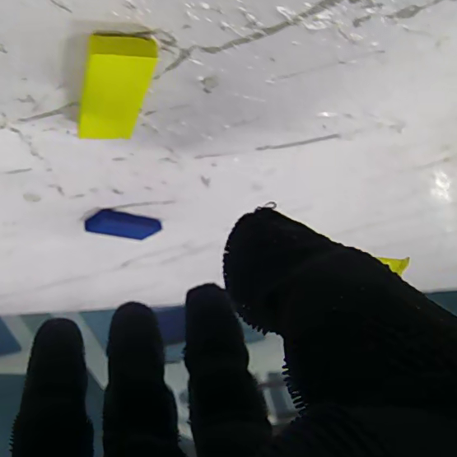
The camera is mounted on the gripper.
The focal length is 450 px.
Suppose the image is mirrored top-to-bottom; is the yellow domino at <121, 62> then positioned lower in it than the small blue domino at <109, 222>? yes
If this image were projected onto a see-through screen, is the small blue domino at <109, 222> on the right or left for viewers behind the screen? right
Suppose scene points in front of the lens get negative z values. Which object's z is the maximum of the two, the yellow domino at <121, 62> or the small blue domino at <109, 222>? the yellow domino
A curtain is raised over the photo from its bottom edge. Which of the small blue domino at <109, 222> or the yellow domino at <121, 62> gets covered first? the small blue domino
